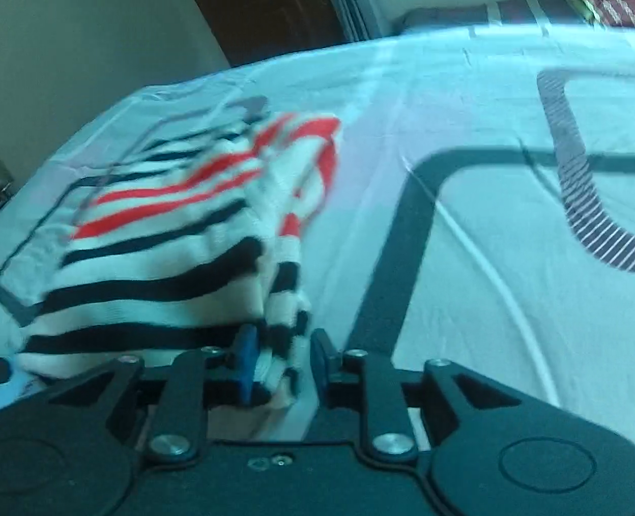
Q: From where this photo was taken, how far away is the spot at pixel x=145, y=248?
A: 22.1 cm.
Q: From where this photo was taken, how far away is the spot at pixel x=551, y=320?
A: 15.1 cm.
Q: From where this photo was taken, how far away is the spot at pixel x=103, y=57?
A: 145.8 cm.
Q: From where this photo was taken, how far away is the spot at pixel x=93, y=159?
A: 54.6 cm.
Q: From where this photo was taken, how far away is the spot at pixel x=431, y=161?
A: 25.7 cm.
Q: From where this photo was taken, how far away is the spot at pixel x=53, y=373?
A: 18.3 cm.
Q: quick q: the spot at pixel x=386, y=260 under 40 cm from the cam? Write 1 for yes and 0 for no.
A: 1
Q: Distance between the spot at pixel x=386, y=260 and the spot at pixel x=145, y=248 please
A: 14.7 cm.
